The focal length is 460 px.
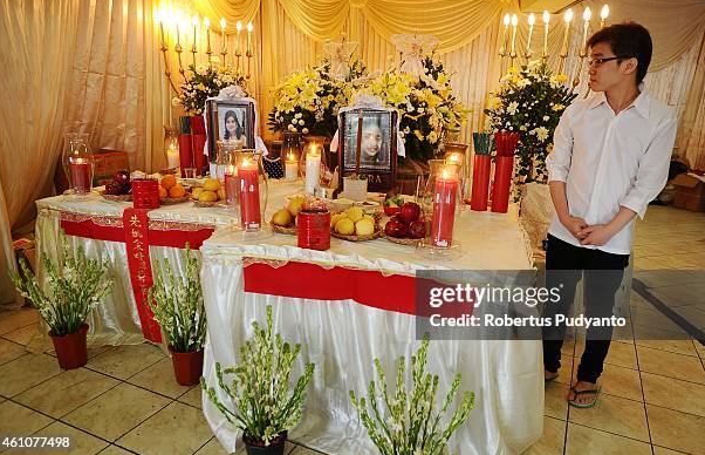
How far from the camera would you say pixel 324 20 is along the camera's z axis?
6475mm

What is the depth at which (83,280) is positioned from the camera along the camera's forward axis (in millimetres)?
2192

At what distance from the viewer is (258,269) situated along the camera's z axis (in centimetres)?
162

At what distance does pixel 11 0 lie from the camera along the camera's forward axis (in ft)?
9.27

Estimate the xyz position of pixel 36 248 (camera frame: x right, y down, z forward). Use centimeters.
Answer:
(-161, 10, 235)

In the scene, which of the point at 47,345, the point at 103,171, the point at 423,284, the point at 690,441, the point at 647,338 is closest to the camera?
the point at 423,284

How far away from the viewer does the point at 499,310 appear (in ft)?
4.73

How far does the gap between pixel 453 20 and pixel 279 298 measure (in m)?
6.32

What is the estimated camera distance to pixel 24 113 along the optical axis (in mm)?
3016

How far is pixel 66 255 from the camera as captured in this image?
84.0 inches

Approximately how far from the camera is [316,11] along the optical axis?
6.26 metres

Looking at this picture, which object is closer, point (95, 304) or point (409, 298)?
point (409, 298)

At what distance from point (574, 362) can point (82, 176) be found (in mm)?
2769

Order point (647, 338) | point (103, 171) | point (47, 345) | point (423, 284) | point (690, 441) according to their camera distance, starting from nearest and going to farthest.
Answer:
point (423, 284), point (690, 441), point (47, 345), point (647, 338), point (103, 171)

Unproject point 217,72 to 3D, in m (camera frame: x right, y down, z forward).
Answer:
(-1.16, -1.33, 3.94)

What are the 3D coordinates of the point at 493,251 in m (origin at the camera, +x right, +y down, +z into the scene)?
(0.49, 0.08, 1.59)

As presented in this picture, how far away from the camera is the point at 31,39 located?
2.96 metres

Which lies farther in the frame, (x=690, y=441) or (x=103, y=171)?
(x=103, y=171)

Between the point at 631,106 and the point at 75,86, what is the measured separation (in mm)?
3672

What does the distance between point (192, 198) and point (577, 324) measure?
2.21 meters

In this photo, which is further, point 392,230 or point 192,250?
point 192,250

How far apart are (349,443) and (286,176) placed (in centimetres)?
161

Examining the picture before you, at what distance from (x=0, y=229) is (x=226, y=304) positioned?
6.51 ft
